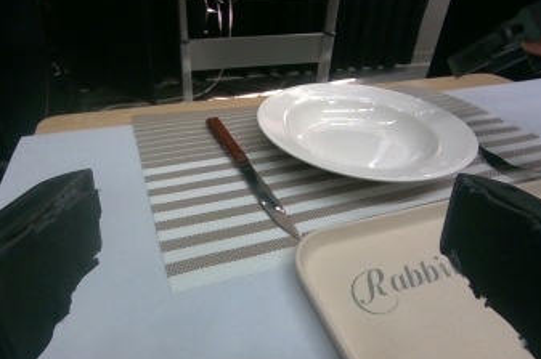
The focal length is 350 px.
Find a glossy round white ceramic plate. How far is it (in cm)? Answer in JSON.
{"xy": [366, 132], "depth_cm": 39.7}
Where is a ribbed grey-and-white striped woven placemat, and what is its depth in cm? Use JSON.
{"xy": [222, 239], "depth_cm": 26.3}
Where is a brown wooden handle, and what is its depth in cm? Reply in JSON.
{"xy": [215, 125], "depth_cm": 39.7}
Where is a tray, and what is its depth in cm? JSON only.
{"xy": [402, 311], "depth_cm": 21.2}
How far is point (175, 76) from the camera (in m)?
2.191
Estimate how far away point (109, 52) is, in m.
1.729
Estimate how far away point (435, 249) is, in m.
0.255
